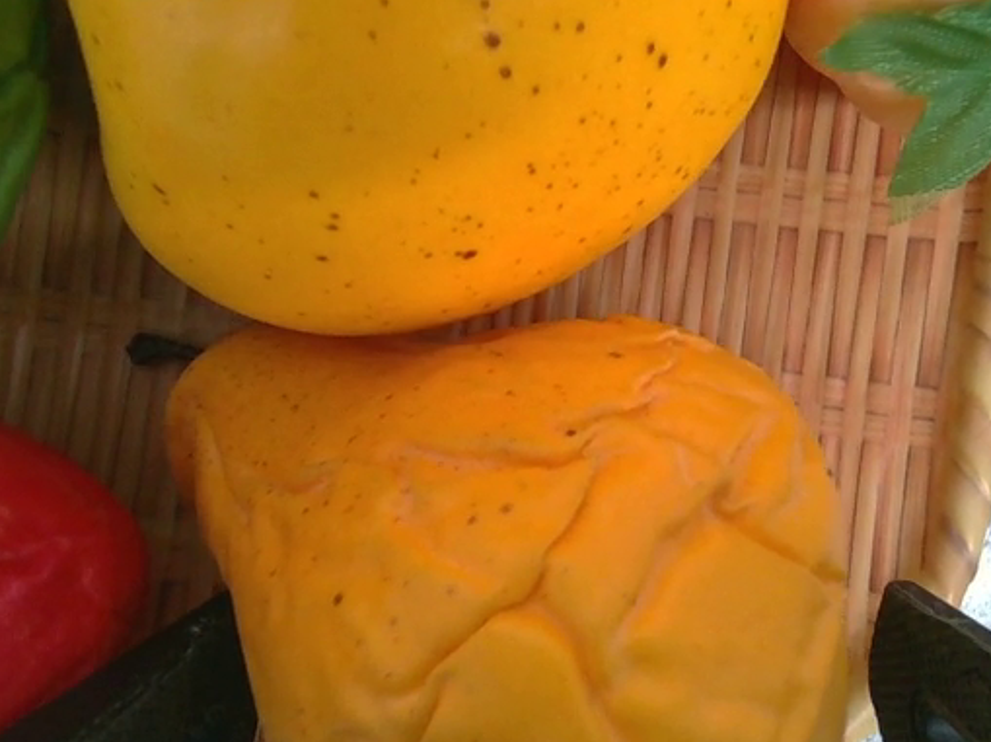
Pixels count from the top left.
> If you packed items into a bag while scanning the picture left to right, would the green cloth leaf go in after the wrinkled orange fruit seen at (x=524, y=557)?
Yes
> If the camera had to dodge the green cloth leaf, which way should it dodge, right or left?
Left
